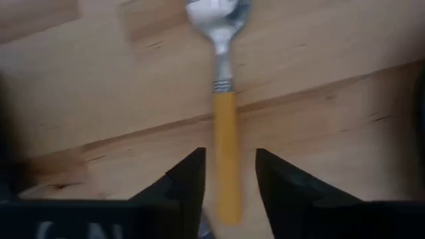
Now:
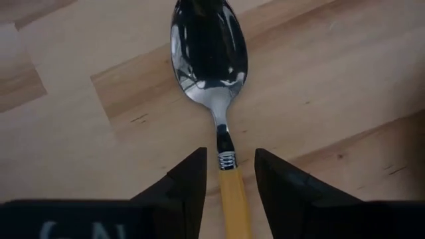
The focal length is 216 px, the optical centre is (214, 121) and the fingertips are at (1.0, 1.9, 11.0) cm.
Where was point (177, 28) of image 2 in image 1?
out of view
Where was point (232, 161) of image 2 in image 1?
[227, 86]
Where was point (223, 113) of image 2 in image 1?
[225, 47]
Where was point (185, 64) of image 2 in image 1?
out of view
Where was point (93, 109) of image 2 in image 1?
[118, 34]
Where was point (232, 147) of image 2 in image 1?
[230, 75]
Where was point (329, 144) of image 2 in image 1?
[319, 85]
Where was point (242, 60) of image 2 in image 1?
out of view
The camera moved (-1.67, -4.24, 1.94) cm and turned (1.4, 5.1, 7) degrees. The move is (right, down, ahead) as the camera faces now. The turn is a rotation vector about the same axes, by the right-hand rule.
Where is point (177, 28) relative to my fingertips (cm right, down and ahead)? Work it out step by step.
Same point in image 1: out of view, so can't triangulate
Depth: about 11.1 cm
Right of the camera = (x - centre x) * depth / focal length = (177 - 214) * 11.1 / 216 = -1.9 cm
Down from the camera = (y - centre y) * depth / focal length = (28 - 121) * 11.1 / 216 = -4.8 cm
Offset = (right, down, depth) - fingertips = (-1.9, -4.8, 11.1) - (1.0, 1.9, 11.0) = (-2.9, -6.7, 0.1) cm
Between the fingers? no
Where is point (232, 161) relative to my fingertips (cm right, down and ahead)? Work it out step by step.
Same point in image 1: (227, 86)
Lens distortion: small
Corrected for the turn = (227, 86) rotated by (-1.4, -5.1, -7) degrees = (204, 91)
Disparity in y = 91 - 161 = -70 px
Pixels from centre = 91 - 121 = -30 px
Depth = (focal length * move down - pixels from centre * move ahead) / disparity = (216 * (-4.24) - (-30) * 1.94) / (-70) = (-915.84 - (-58.2)) / (-70) = -857.64 / (-70) = 12.3 cm
Right of the camera = (x - centre x) * depth / focal length = (232 - 214) * 12.3 / 216 = 1.0 cm
Down from the camera = (y - centre y) * depth / focal length = (161 - 121) * 12.3 / 216 = 2.3 cm
Offset = (right, down, depth) - fingertips = (1.0, 2.3, 12.3) - (1.0, 1.9, 11.0) = (0.0, 0.4, 1.3) cm
Between the fingers? maybe
